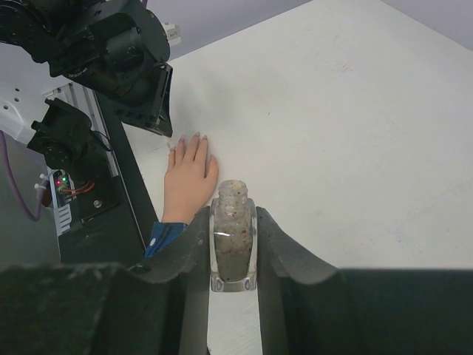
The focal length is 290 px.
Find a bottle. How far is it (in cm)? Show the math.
Location: (233, 233)
Edge pixels: (233, 180), (233, 291)
Span in the image = 291 - 180 = 111 px
Actual span ≈ 4.8 cm
Depth = focal length × actual span / span in the image = 290 × 4.8 / 111 = 12.5 cm
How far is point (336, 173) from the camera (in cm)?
48.3
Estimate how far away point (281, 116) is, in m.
0.566
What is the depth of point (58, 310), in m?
0.031
